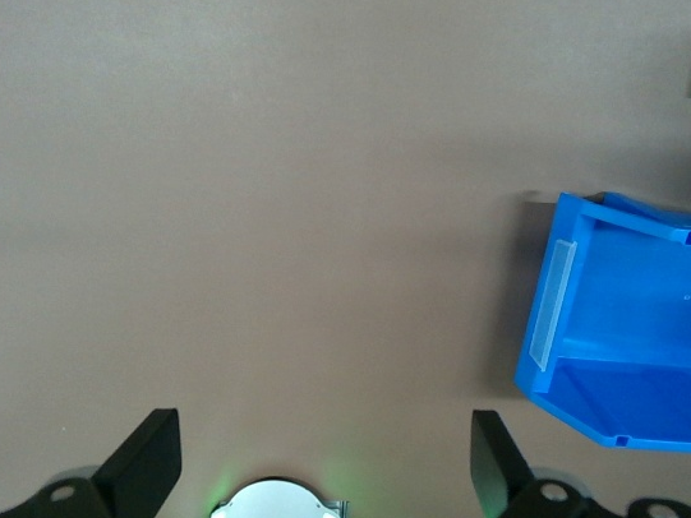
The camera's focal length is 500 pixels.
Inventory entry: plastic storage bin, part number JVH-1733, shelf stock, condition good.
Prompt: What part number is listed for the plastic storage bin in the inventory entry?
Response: The part number listed is JVH-1733.

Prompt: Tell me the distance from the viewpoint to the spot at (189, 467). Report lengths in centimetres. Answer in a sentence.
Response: The spot at (189, 467) appears at a camera distance of 69.9 cm.

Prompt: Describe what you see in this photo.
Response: A blue plastic bin sits at the right edge on a plain greyish-beige surface, partly cut off by the frame. Two dark gripper fingers reach in from the bottom corners, with a rounded white object between them at the bottom edge. The rest of the surface is mostly empty.

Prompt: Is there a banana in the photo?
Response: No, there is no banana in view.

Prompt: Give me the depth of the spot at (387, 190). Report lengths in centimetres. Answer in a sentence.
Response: The distance between the camera and the spot at (387, 190) comes out to 56.2 cm.

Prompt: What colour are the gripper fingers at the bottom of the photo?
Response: Black.

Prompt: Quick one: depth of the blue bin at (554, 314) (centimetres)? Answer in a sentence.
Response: Measured from the camera, the blue bin at (554, 314) is 53.9 cm away.

